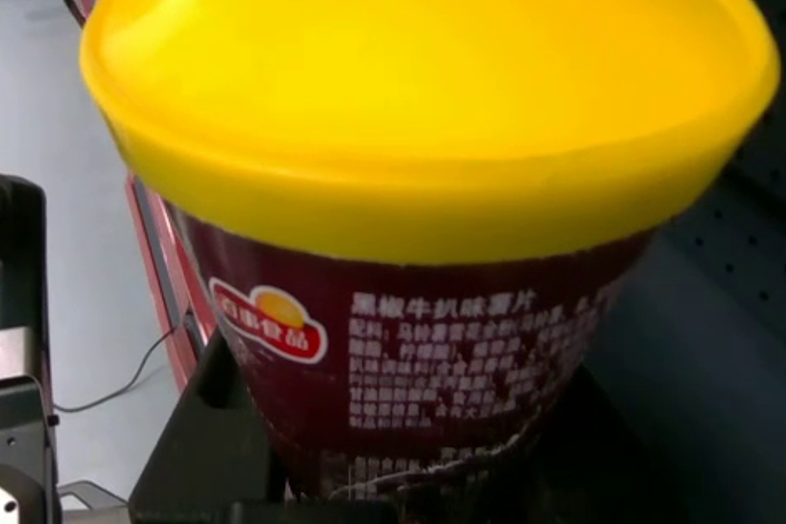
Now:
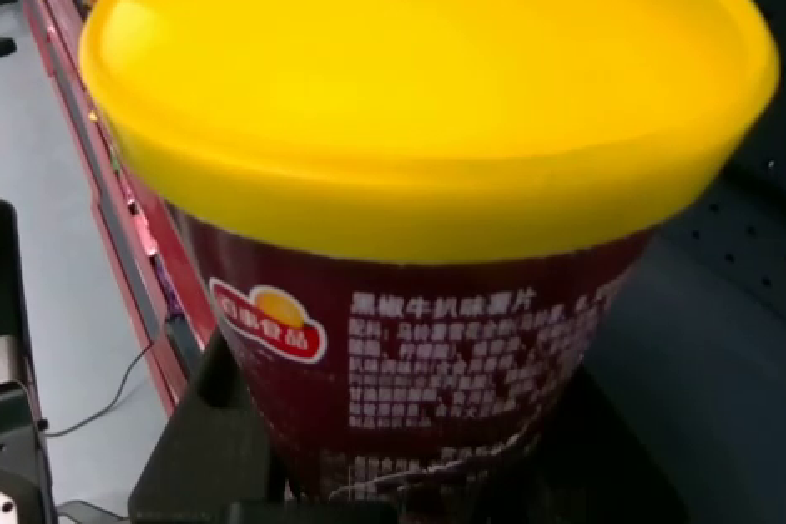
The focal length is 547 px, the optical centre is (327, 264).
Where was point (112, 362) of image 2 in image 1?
[132, 345]
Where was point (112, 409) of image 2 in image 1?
[129, 390]
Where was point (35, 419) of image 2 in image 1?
[46, 415]
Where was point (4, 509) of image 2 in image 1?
[6, 508]
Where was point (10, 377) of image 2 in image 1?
[25, 371]
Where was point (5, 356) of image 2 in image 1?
[22, 348]
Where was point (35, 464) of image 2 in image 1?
[42, 463]
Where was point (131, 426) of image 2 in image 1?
[145, 410]
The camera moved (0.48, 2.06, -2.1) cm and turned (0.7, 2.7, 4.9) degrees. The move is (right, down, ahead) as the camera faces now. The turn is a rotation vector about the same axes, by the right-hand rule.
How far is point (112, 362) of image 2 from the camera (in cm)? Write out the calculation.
Same point in image 1: (132, 345)
Lens distortion: small
Without the rotation = (132, 345) rotated by (-0.7, -2.7, -4.9) degrees = (110, 371)
Shift in y = 371 − 362 = 9 px, too small to triangulate
Depth by eye ≈ 142.0 cm
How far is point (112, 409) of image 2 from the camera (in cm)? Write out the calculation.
Same point in image 1: (129, 390)
Lens distortion: small
Without the rotation = (129, 390) rotated by (-0.7, -2.7, -4.9) degrees = (111, 417)
Shift in y = 417 − 409 = 8 px, too small to triangulate
Depth by eye ≈ 135.3 cm
